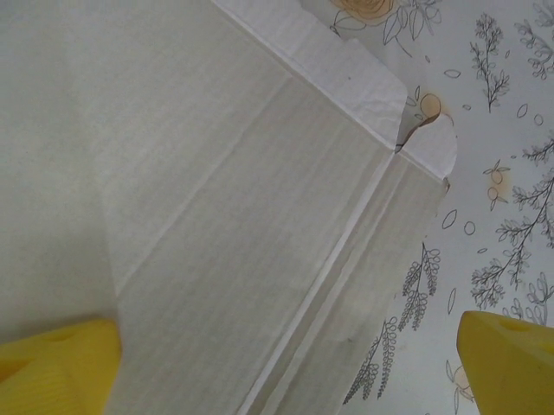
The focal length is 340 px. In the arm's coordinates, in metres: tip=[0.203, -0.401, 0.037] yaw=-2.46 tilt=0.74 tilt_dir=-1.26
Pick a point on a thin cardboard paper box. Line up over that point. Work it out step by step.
Thin cardboard paper box: at (248, 205)
Going straight down, the gripper lands at: (266, 323)
Error right in the picture: about -0.006 m
Error up in the picture: about 0.040 m
Picture right, in the arm's axes = (cos(yaw), sin(yaw)) = (cos(-2.46), sin(-2.46)) = (-0.777, -0.630)
Picture up, in the arm's axes = (-sin(yaw), cos(yaw)) = (0.630, -0.777)
Move = error right * picture right + error up * picture up = -0.006 * (-0.777, -0.630) + 0.040 * (0.630, -0.777) = (0.030, -0.027) m
New position = tip + move = (0.203, -0.401) + (0.030, -0.027) = (0.233, -0.428) m
Length of the move = sqrt(0.030^2 + (-0.027)^2) = 0.040 m
Lined up already (within 0.02 m)? 0.040 >= 0.02, so no
